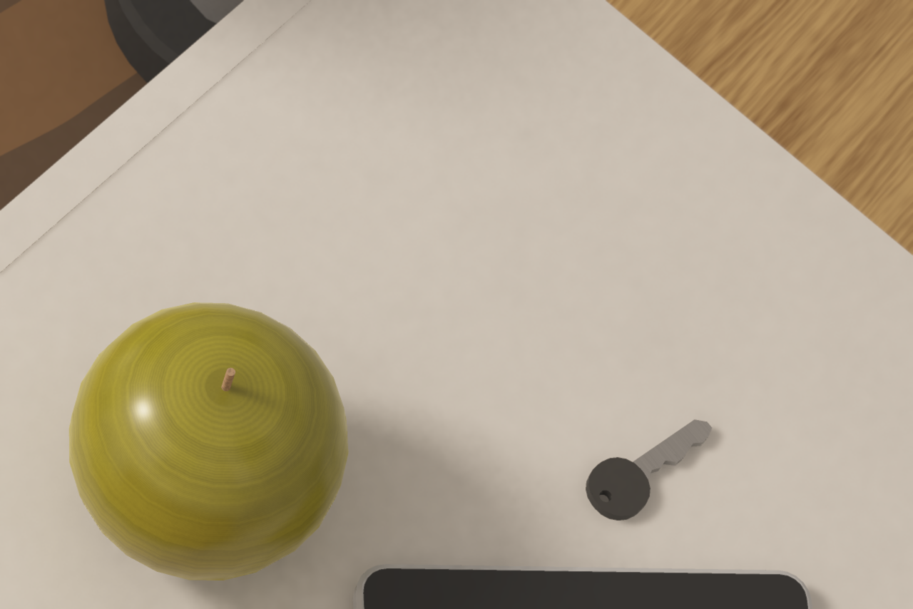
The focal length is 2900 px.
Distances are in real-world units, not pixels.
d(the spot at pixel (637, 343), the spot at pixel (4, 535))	8.4 in
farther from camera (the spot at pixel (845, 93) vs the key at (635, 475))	the spot at pixel (845, 93)
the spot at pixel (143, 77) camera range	50.8 in
